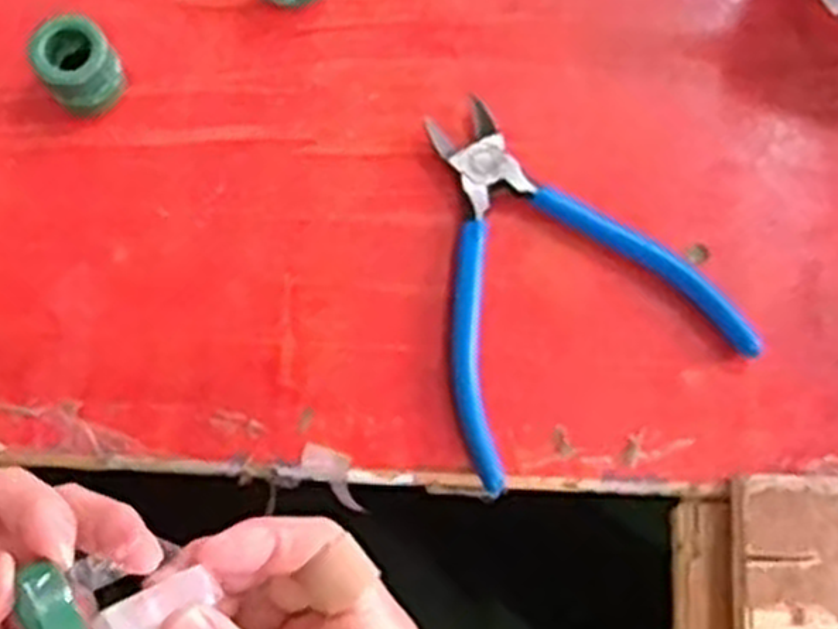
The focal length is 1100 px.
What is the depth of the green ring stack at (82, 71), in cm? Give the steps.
Edge pixels: (47, 20), (109, 109)
Actual size parallel to the image plane ≈ 4.4 cm
Size in the image = sqrt((109 - 47)^2 + (109 - 20)^2) = 108 px
Depth = focal length * actual size / size in the image = 1100 * 4.4 / 108 = 44.8 cm
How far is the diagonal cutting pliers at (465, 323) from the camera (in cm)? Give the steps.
Edge pixels: (425, 121), (758, 356)
Actual size parallel to the image plane ≈ 16.0 cm
Size in the image = sqrt((758 - 425)^2 + (356 - 121)^2) = 408 px
Depth = focal length * actual size / size in the image = 1100 * 16.0 / 408 = 43.1 cm
